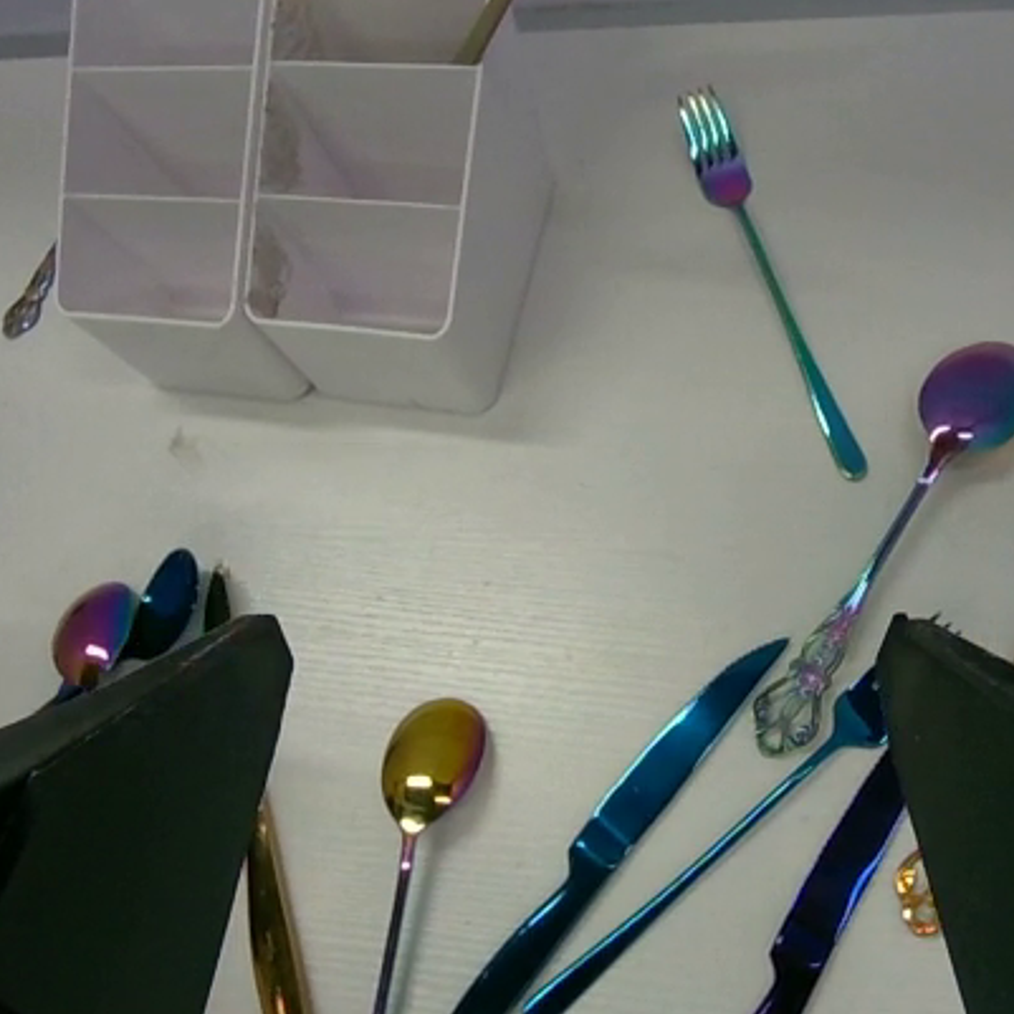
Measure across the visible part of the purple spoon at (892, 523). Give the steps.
Real size ≈ 19.0 cm
Edge pixels: (756, 725), (1012, 346)
Size in the image = √((1012 − 756)² + (725 − 346)²) = 457 px
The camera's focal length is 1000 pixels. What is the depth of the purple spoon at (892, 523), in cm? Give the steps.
Distance = focal length × real size / size in the image = 1000 × 19.0 / 457 = 41.6 cm
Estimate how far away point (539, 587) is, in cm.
42.2
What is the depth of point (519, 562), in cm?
42.8
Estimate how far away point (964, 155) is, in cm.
46.3
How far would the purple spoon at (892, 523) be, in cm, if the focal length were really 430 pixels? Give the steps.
Distance = focal length × real size / size in the image = 430 × 19.0 / 457 = 17.9 cm
